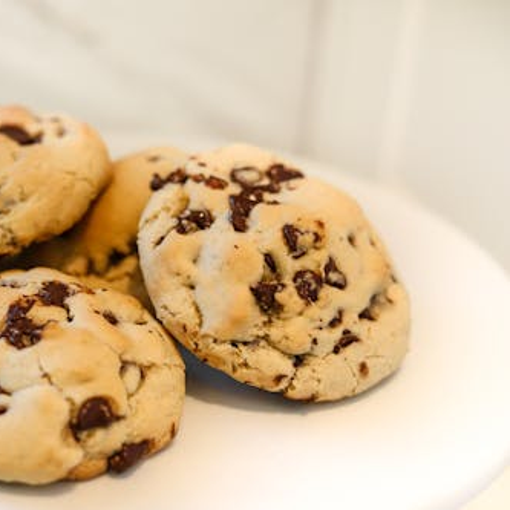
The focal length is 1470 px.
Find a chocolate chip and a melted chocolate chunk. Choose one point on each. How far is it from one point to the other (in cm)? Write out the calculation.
Chocolate chip: at (20, 325), depth: about 39.1 cm
Melted chocolate chunk: at (255, 190), depth: about 42.8 cm
Difference in the image plane: about 7.5 cm
Depth difference = 42.8 - 39.1 = 3.7 cm
Straight-line distance = sqrt(difference in the image plane^2 + depth difference^2) = sqrt(7.5^2 + 3.7^2) = 8.4 cm
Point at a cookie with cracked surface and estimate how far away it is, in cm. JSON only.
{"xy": [29, 379], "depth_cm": 37.7}
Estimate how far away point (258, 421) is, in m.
0.400
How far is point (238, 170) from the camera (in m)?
0.436
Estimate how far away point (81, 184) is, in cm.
43.6
